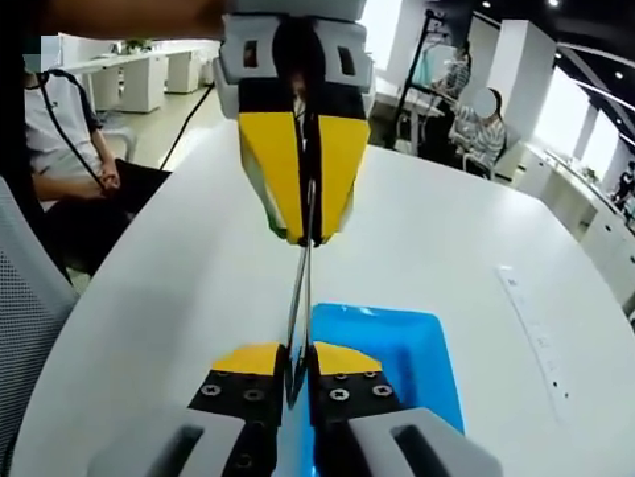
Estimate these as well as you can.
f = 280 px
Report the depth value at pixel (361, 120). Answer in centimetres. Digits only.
10.4
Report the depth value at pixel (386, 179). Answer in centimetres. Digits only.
58.8
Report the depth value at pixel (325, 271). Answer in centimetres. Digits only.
33.4
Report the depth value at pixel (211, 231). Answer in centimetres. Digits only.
34.0
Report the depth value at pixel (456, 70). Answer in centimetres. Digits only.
154.4
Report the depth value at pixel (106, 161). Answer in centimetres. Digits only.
68.9
